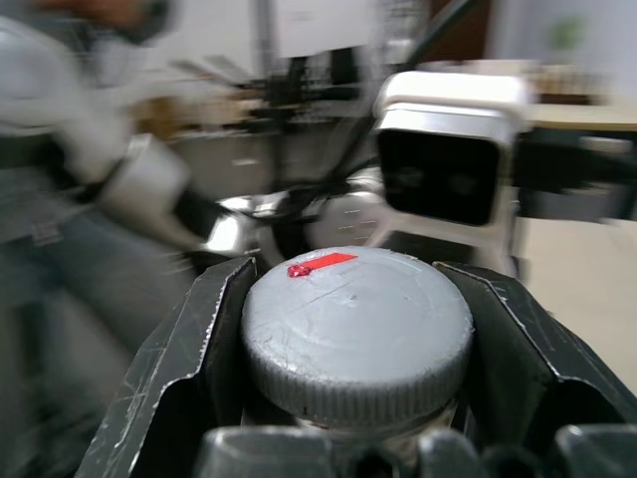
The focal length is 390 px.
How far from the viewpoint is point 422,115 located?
0.123 m

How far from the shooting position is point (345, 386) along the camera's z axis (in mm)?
63

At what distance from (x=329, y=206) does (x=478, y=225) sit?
120 mm

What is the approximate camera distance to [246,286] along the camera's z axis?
0.275ft

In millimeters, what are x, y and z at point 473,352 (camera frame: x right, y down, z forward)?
(30, 21, 73)

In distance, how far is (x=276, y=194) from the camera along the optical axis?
0.305 metres

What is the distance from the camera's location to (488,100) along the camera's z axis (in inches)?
4.57

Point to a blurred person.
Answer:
(100,10)

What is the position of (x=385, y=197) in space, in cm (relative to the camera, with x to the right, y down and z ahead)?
(2.8, -1.6, 14.9)

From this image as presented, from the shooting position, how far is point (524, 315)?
0.223 feet

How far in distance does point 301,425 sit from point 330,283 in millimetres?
28

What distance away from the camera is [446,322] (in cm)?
7.1

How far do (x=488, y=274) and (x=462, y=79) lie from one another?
0.238 ft

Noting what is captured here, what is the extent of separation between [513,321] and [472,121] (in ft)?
0.233

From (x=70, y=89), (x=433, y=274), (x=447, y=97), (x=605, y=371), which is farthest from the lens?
(x=70, y=89)

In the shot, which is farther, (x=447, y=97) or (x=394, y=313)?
(x=447, y=97)

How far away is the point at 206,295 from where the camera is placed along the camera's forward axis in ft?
0.244

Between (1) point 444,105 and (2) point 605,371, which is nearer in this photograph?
(2) point 605,371
